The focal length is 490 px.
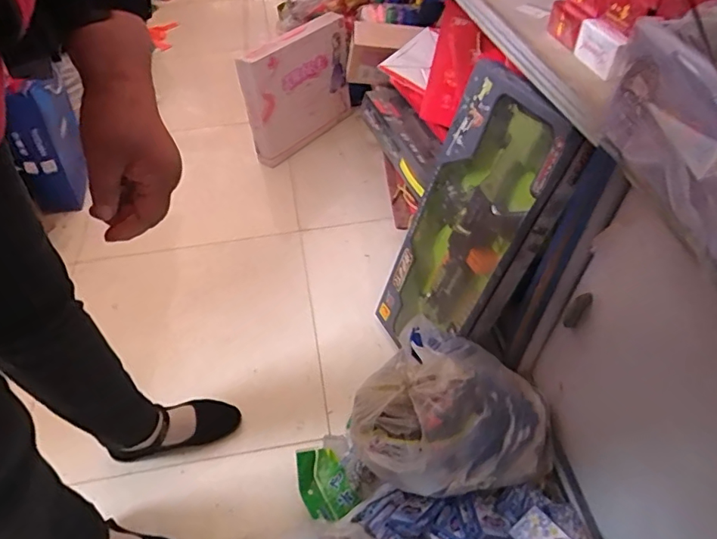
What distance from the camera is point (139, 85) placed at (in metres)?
0.38

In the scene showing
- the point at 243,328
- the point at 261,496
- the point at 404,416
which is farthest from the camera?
the point at 243,328

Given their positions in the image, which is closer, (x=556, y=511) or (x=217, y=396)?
(x=556, y=511)

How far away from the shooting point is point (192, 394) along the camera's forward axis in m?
1.00

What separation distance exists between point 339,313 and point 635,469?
65.4 cm

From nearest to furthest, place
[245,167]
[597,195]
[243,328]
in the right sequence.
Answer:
[597,195] < [243,328] < [245,167]

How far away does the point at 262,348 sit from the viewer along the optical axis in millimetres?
1093

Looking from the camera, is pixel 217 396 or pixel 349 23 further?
pixel 349 23

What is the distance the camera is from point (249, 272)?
4.037 feet

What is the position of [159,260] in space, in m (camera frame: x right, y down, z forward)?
(-0.502, -0.024, 1.236)

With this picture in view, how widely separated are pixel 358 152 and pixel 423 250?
61.8 cm

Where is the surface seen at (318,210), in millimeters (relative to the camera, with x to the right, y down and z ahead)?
(-115, -170, 1424)

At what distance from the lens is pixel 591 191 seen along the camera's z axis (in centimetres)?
61.4

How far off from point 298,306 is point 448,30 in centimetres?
68.2

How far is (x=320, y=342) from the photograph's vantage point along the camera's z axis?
109.2cm

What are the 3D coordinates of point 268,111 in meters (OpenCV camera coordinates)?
(-0.249, -0.435, 1.354)

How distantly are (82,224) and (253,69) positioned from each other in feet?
2.19

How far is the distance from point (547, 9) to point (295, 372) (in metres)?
0.80

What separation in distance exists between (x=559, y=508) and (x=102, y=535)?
70.0cm

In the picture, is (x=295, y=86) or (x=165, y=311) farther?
(x=295, y=86)

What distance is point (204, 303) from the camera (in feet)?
3.85

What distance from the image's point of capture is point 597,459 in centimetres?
72.0

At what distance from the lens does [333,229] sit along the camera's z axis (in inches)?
53.58
